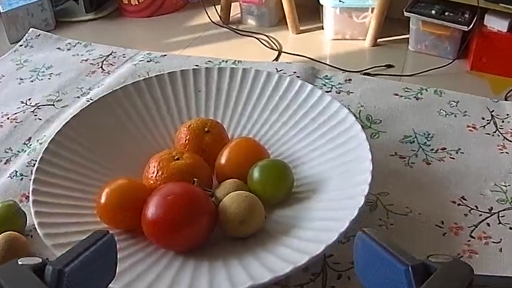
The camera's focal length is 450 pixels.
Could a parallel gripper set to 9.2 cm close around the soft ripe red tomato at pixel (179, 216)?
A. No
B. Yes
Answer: B. Yes
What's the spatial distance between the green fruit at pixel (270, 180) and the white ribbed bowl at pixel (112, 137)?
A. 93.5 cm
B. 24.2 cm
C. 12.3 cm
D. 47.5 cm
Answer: C. 12.3 cm
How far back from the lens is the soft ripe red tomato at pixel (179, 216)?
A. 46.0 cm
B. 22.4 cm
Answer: B. 22.4 cm
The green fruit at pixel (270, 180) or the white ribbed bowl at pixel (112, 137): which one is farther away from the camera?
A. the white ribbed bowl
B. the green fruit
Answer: A. the white ribbed bowl
